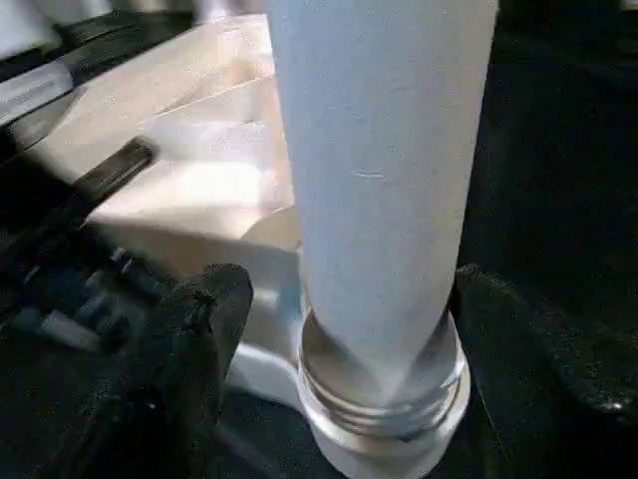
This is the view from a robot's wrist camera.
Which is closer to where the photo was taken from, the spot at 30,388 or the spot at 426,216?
the spot at 426,216
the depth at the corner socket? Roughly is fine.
85 mm
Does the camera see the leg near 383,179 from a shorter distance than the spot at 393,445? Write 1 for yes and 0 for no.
1
